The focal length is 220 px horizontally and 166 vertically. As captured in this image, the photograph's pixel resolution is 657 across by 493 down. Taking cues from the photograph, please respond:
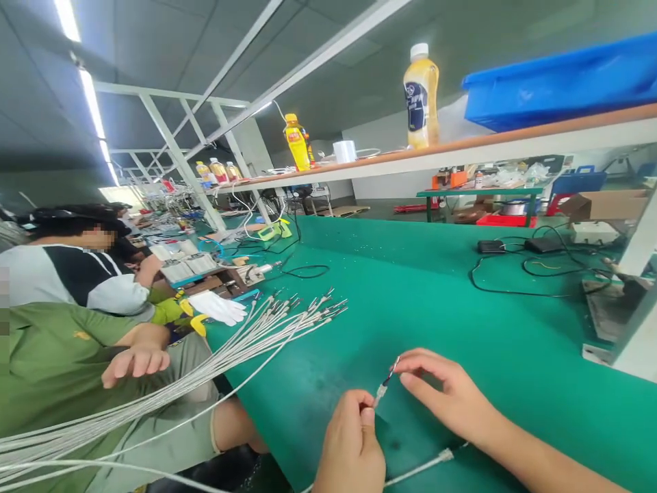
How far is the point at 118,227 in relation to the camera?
1163 millimetres

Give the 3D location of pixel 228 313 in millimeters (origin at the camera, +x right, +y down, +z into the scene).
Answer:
(-255, 235, 615)

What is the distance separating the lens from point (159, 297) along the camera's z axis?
1.25 m

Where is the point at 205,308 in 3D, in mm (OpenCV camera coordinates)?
(-313, 213, 616)

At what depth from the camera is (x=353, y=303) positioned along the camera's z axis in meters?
0.56

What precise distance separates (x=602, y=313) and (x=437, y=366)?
0.42m

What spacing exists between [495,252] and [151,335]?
1.10m

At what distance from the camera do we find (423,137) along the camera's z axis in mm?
412

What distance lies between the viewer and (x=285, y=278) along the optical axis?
805 mm

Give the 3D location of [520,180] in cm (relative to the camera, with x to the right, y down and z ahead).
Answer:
(187.4, -85.8, 183.4)

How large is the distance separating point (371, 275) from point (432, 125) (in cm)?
53.9

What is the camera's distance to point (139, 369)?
446 mm

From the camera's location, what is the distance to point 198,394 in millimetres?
773

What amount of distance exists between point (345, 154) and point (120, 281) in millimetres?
1062

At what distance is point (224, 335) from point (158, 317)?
711 mm

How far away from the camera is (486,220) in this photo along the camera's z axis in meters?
2.52

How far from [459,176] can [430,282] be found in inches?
101.28

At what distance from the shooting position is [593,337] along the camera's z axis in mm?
321
